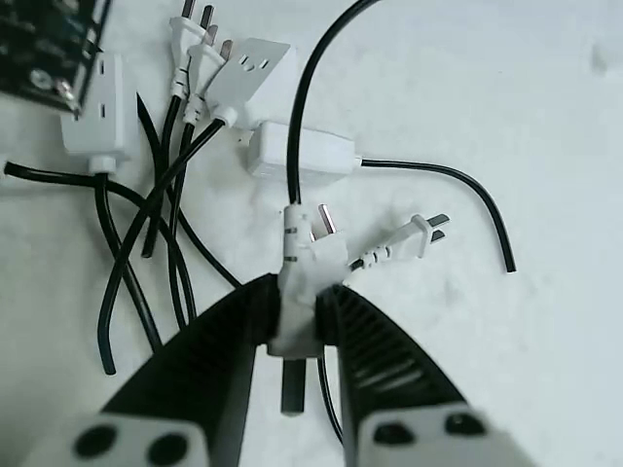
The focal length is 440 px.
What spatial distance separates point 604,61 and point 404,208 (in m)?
0.199

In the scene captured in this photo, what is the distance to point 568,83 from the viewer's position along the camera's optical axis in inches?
11.66

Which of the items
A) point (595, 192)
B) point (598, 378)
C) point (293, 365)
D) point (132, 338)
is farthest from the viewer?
point (595, 192)

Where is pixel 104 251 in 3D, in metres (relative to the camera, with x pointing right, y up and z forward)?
(-0.100, -0.008, 0.202)

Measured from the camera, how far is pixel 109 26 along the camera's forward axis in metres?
0.227

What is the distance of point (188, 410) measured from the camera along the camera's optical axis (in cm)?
8.3

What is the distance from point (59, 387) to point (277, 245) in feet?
0.369

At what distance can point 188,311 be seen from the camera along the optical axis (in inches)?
8.02

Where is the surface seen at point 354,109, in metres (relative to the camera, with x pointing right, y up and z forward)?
(0.019, 0.071, 0.252)

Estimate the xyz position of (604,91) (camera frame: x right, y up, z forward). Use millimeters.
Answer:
(195, 98, 303)

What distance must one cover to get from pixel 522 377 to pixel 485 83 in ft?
0.584

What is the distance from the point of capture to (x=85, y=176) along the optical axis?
198 mm

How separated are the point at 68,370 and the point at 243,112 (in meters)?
0.138

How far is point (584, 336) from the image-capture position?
0.254m

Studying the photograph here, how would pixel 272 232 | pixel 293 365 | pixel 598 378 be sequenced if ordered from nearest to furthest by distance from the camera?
pixel 293 365 < pixel 272 232 < pixel 598 378

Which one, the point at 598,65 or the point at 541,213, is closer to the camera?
the point at 541,213

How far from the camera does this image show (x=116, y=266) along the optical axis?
19.4cm

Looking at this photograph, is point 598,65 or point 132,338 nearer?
point 132,338

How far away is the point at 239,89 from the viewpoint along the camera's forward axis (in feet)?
0.700

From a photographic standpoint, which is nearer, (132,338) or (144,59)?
(132,338)

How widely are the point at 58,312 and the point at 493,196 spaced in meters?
0.234

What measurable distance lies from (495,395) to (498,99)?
0.582 feet

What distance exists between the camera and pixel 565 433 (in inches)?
9.35
